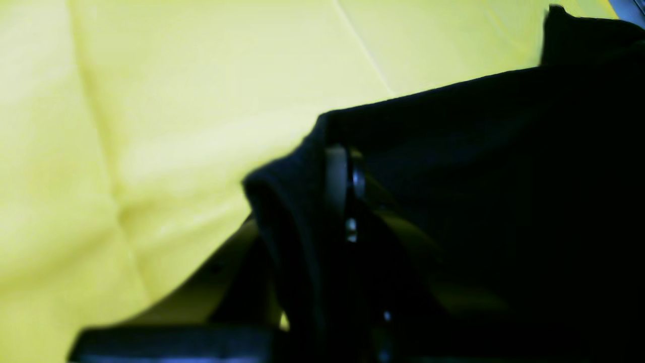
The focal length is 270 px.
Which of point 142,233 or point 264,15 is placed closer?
point 142,233

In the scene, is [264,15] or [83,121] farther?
[264,15]

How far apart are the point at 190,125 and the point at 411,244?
0.629ft

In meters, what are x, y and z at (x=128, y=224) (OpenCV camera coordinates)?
(-0.129, 0.026, 0.176)

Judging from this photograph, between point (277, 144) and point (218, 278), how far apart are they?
163mm

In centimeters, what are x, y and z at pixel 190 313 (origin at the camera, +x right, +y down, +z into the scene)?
(-2.8, 2.6, 5.5)

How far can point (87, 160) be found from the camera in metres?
0.178

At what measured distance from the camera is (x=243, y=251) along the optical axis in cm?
7.8

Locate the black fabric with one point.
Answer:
[454, 202]

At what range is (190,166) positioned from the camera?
19.7 cm

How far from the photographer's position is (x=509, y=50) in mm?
353

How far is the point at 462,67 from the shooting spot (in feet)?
1.045

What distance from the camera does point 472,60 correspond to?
1.076ft

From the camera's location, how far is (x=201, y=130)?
20.8 cm

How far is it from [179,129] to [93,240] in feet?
0.296

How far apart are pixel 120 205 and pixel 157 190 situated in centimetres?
2.3

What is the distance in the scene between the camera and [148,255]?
17.4 cm

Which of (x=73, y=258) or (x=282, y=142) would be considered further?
(x=282, y=142)
